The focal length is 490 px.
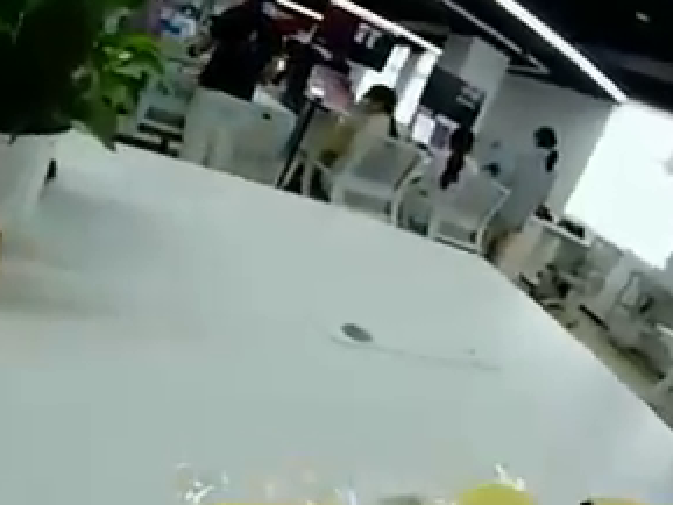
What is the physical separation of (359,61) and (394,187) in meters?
1.133

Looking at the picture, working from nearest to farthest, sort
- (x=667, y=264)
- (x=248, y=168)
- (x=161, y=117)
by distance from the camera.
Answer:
(x=161, y=117) < (x=248, y=168) < (x=667, y=264)

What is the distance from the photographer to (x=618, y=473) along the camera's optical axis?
54.2 centimetres

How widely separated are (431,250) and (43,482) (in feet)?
3.549

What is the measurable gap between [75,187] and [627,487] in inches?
34.90

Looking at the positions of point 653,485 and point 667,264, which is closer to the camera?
point 653,485

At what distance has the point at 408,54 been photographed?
22.103ft

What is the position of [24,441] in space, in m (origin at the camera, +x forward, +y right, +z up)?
(0.258, -0.204, -0.119)

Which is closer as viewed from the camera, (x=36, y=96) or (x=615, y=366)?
(x=36, y=96)

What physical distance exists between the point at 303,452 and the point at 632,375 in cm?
438.7

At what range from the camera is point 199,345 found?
452mm

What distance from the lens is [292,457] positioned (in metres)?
0.364

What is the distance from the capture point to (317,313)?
0.626m

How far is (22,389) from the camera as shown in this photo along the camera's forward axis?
0.295m

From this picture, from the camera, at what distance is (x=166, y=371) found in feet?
1.292

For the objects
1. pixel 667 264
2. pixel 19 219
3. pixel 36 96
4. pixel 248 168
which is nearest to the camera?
pixel 36 96

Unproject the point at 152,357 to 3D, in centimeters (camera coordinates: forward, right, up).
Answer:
(40.3, -16.0, -9.0)

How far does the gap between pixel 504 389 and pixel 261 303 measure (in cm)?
35.1

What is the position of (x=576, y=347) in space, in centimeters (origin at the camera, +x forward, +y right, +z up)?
(99.4, 53.6, -20.5)

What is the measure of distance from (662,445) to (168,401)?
81.3cm

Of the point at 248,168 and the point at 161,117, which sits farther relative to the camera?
the point at 248,168

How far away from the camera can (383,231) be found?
1185mm

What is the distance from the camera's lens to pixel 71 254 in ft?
1.610
